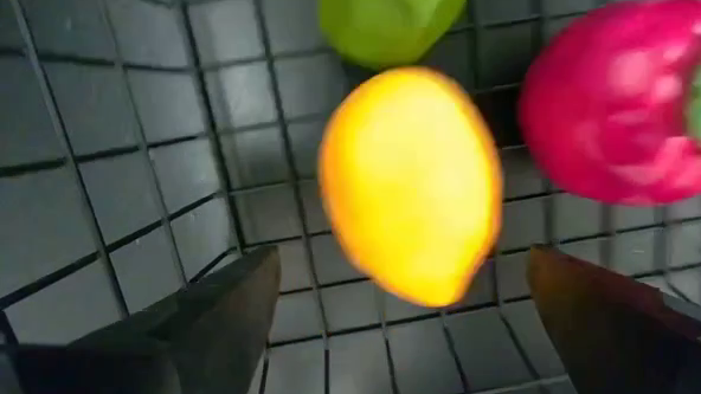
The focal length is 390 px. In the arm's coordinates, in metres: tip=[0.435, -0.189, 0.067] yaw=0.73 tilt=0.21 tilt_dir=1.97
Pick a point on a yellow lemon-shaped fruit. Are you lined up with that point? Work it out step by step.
Yellow lemon-shaped fruit: pixel (409, 185)
Going straight down, the gripper lands at: (406, 249)
Gap right in the image ≈ 0.000 m
Gap up in the image ≈ 0.021 m
Image right, in the arm's axes = (cos(yaw), sin(yaw)) = (cos(0.73), sin(0.73)) = (0.745, 0.667)
Image up, in the arm's axes = (-sin(yaw), cos(yaw)) = (-0.667, 0.745)
Move = gap right × image right + gap up × image up = 0.000 × (0.745, 0.667) + 0.021 × (-0.667, 0.745) = (-0.014, 0.016) m
Target = tip + move = (0.435, -0.189) + (-0.014, 0.016) = (0.421, -0.173) m
Distance to move = √((-0.014)² + 0.016²) = 0.021 m
Lined up (within 0.02 m)? 0.021 ≥ 0.02, so no
